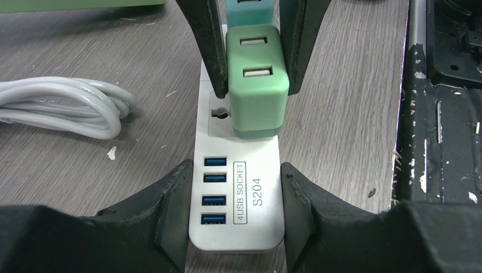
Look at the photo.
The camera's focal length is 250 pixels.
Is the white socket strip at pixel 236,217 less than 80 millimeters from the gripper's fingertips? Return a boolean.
true
